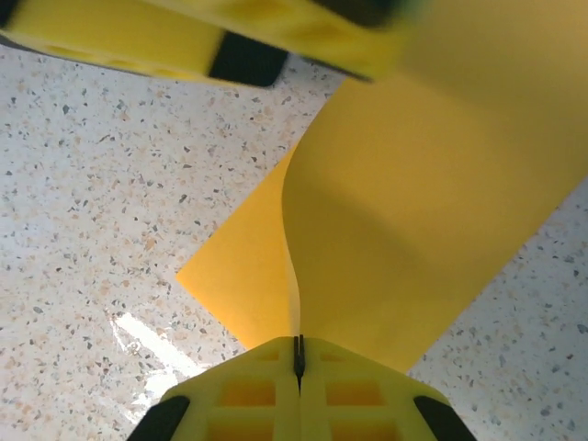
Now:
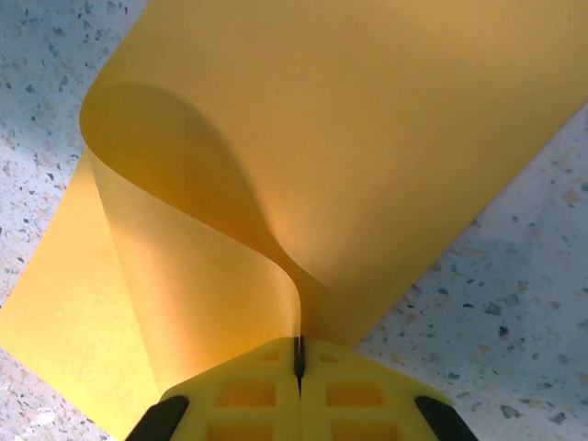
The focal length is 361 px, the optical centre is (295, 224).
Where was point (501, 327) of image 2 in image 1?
[574, 271]
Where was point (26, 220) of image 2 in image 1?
[215, 191]
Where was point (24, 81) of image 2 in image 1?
[252, 94]
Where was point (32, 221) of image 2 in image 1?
[222, 191]
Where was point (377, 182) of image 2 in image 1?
[502, 181]
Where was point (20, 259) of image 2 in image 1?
[197, 222]
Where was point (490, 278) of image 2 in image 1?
[566, 240]
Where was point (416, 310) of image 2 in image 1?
[524, 261]
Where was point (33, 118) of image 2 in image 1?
[251, 118]
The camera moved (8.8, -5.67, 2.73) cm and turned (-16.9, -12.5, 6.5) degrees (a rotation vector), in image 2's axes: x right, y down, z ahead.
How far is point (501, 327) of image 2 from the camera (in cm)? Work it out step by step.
Same point in image 1: (574, 271)
Lens distortion: small
Corrected for the turn = (574, 271) rotated by (16.9, 12.5, -6.5) degrees = (735, 116)
Parallax in x = 735 − 501 = 234 px
Pixels from centre = 735 − 295 = 440 px
Depth = (focal length × move right − pixels from centre × move ahead) / parallax = (361 × 8.8 − 440 × 2.73) / 234 = (3176.8 − 1201.2) / 234 = 1975.6 / 234 = 8.4 cm
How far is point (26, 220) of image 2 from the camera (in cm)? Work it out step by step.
Same point in image 1: (215, 191)
Lens distortion: small
Corrected for the turn = (215, 191) rotated by (16.9, 12.5, -6.5) degrees = (283, 85)
Parallax in x = 283 − 26 = 257 px
Pixels from centre = 283 − 295 = -12 px
Depth = (focal length × move right − pixels from centre × move ahead) / parallax = (361 × 8.8 − (-12) × 2.73) / 257 = (3176.8 − (-32.76)) / 257 = 3209.56 / 257 = 12.5 cm
